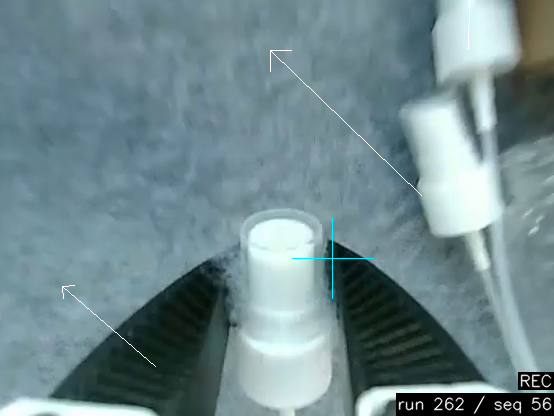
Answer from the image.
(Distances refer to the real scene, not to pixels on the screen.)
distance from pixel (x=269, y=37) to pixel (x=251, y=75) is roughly 1.4 centimeters
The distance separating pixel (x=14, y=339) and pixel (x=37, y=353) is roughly 1.0 centimeters.
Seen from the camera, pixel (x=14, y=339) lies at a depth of 19.0 centimeters.
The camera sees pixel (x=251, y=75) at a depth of 16.9 centimeters.
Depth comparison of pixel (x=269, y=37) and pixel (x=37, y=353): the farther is pixel (x=37, y=353).
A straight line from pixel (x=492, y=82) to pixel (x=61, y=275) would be 16.5 centimeters long.
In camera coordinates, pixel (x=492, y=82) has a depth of 16.6 centimeters.
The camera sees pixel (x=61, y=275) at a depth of 18.5 centimeters.
